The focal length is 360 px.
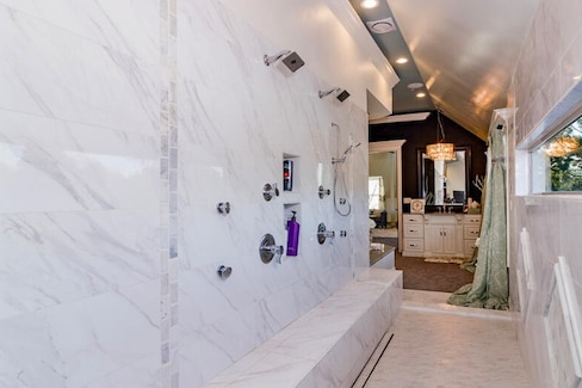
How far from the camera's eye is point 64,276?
1.12 meters

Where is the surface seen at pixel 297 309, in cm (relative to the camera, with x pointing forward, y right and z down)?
(241, 5, 79)

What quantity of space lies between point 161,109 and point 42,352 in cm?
90

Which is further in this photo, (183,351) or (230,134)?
(230,134)

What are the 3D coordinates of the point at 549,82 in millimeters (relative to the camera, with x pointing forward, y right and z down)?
(1561, 1190, -510)

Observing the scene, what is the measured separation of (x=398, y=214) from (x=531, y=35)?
5315 mm

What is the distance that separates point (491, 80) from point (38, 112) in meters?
3.75

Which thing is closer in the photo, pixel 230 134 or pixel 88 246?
pixel 88 246

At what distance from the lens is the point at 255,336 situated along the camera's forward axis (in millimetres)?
1990

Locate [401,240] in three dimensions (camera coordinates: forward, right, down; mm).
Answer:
(6929, 2216, 934)

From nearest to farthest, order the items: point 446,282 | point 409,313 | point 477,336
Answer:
1. point 477,336
2. point 409,313
3. point 446,282

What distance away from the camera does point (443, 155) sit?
20.0ft

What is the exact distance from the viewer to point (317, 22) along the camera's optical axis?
273 cm

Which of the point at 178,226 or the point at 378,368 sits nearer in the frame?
the point at 178,226

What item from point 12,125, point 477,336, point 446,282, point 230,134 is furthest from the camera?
point 446,282

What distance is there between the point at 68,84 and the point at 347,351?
6.49ft

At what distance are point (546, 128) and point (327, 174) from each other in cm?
155

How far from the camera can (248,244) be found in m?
1.95

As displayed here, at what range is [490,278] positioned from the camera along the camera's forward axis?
3.69 m

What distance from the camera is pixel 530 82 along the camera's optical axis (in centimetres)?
206

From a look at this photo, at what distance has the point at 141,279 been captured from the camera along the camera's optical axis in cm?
136

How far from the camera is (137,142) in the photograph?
1.36 meters

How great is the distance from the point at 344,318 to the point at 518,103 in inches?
78.9
